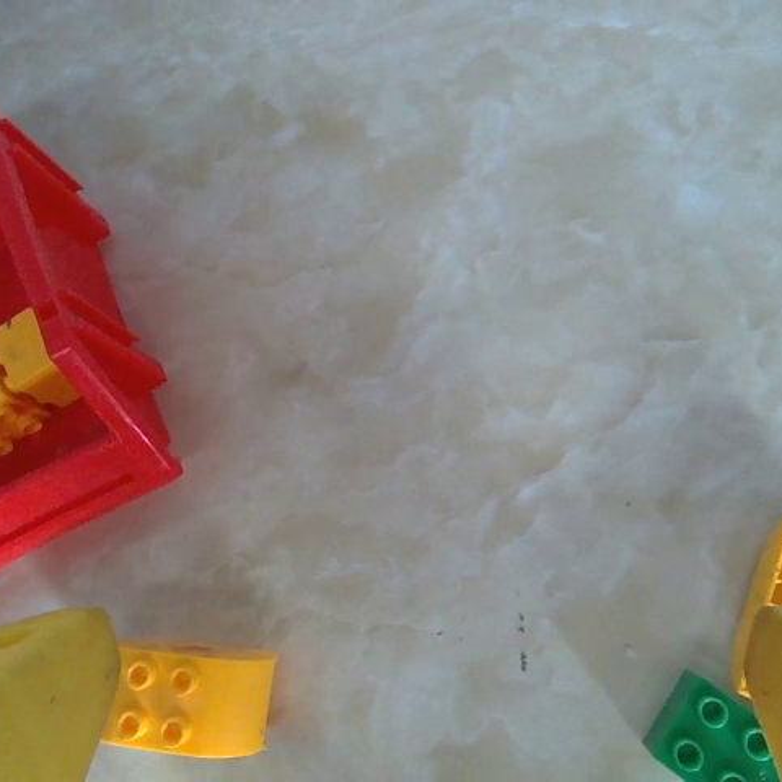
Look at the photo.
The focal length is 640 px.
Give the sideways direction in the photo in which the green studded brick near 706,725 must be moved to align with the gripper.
left
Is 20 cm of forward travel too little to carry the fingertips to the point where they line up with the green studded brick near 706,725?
nope
